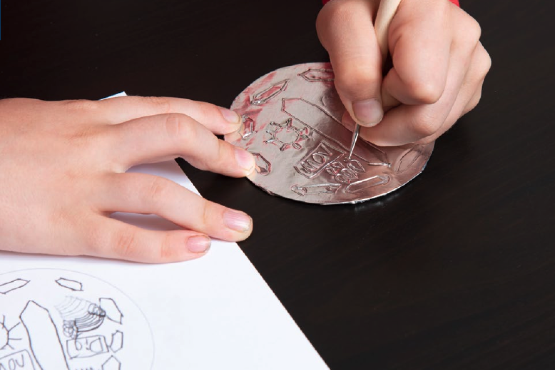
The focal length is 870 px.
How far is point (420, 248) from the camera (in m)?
0.390
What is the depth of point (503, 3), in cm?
50.4
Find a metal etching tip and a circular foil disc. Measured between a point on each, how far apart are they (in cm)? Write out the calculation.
Metal etching tip: at (354, 140), depth ≈ 42.9 cm
Circular foil disc: at (315, 141), depth ≈ 43.4 cm
Difference in the image plane ≈ 1.9 cm
Depth difference = 43.4 − 42.9 = 0.5 cm
Total distance = √(difference in the image plane² + depth difference²) = √(1.9² + 0.5²) = 2.0 cm
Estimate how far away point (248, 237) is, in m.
0.402
